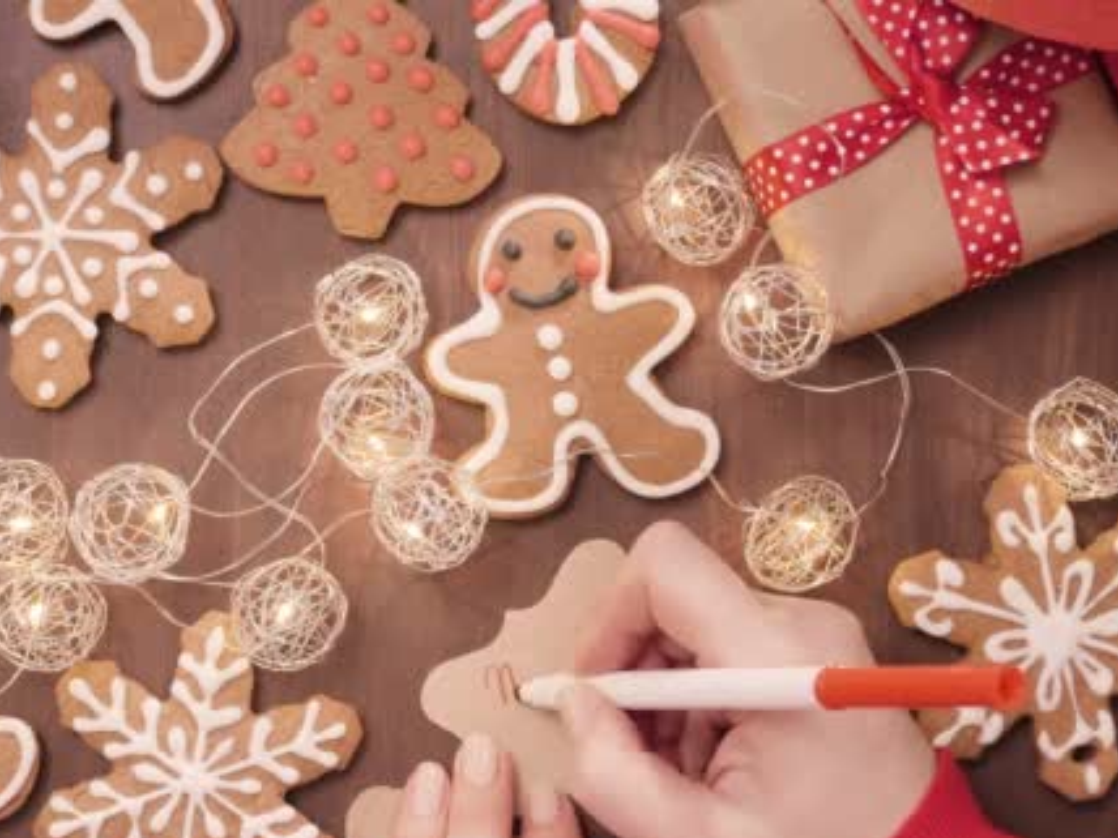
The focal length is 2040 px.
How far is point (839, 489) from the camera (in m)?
0.57
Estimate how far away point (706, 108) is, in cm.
58.0
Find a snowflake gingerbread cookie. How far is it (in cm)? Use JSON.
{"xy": [61, 236], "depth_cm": 58.3}
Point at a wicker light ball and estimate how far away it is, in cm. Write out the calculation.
Pixel: (800, 536)
Edges: (758, 580), (845, 492)
Span in pixels = √((845 − 758)² + (580 − 492)²) = 124 px
Physical span ≈ 3.4 cm
Depth = focal length × physical span ÷ span in pixels = 2040 × 3.4 ÷ 124 = 55.9 cm
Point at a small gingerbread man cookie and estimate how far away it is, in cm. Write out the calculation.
Pixel: (568, 364)
Edges: (508, 207), (636, 494)
Span in pixels = √((636 − 508)² + (494 − 207)²) = 314 px
Physical span ≈ 8.8 cm
Depth = focal length × physical span ÷ span in pixels = 2040 × 8.8 ÷ 314 = 57.2 cm
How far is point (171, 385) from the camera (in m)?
0.58
